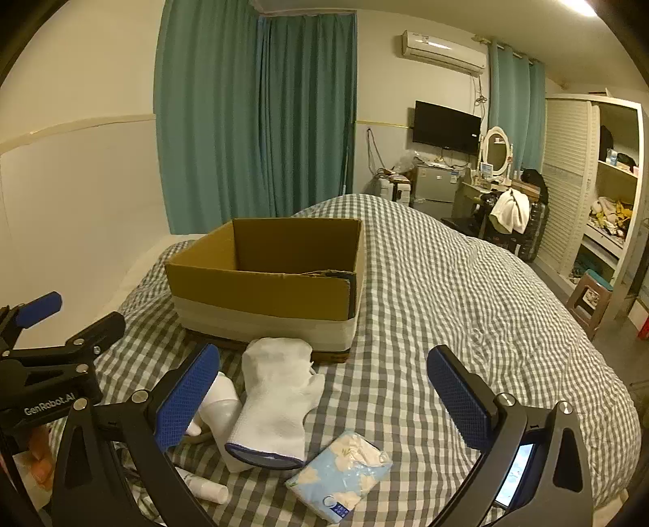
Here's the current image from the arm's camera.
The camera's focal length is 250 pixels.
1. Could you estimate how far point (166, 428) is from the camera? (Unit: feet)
The distance from the camera to point (166, 428) comes out to 0.2 feet.
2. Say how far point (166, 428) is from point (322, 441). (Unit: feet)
As the crow flies, point (166, 428) to point (322, 441) is 0.6 feet.
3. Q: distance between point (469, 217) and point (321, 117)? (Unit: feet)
The estimated distance from point (321, 117) to point (469, 217) is 5.5 feet.
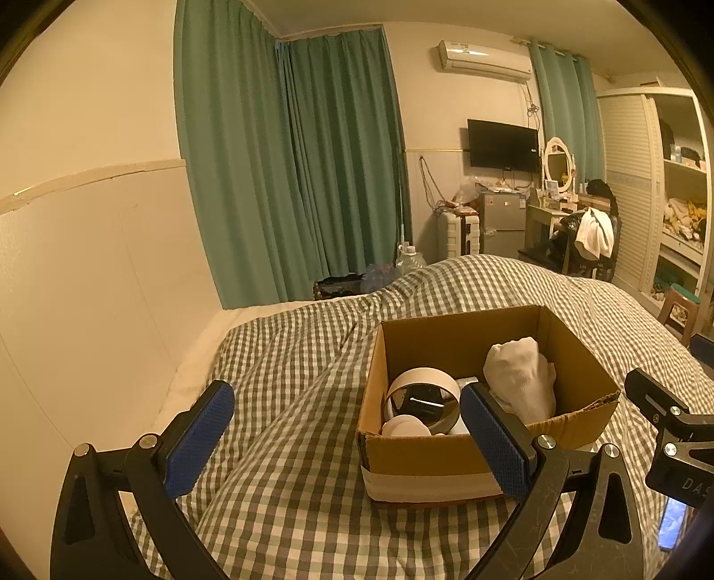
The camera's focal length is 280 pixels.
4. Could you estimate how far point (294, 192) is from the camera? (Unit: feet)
The distance from the camera to point (294, 192) comes out to 7.0 feet.
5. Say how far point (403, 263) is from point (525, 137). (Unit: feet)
As the crow flies, point (403, 263) to point (525, 137) is 5.7 feet.
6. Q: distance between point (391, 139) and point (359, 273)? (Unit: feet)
The estimated distance from point (359, 273) to point (391, 139) is 4.2 feet.
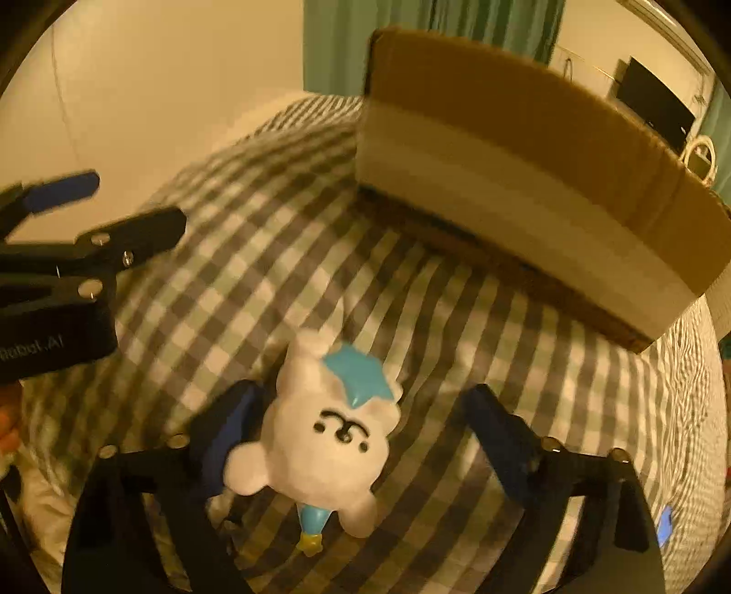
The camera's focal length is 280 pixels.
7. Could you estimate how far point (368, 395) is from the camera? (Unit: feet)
The distance from the camera to point (368, 395) comes out to 0.3 feet.
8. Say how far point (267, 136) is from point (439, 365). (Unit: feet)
As the crow flies, point (267, 136) to point (439, 365) is 0.7 feet.
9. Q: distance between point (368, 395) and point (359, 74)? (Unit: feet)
The estimated distance from point (359, 74) to point (368, 395) is 4.8 feet.
